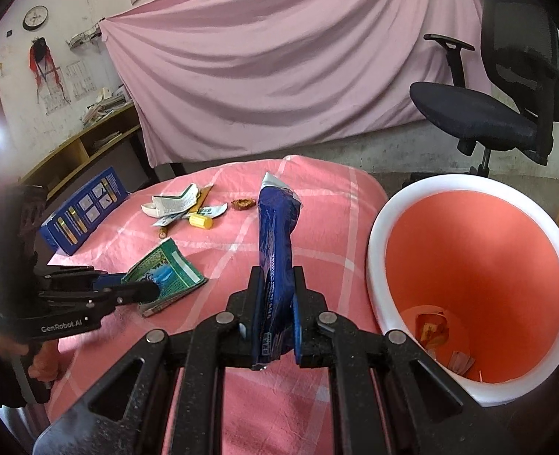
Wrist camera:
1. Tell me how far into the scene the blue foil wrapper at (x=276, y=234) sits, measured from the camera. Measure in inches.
~5 in
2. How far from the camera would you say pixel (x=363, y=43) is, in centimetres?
~62 cm
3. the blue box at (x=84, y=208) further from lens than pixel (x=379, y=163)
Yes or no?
no
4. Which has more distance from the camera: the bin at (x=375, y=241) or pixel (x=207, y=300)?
the bin at (x=375, y=241)
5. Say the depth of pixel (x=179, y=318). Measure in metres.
~0.15 m
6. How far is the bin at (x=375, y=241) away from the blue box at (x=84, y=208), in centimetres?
~45 cm
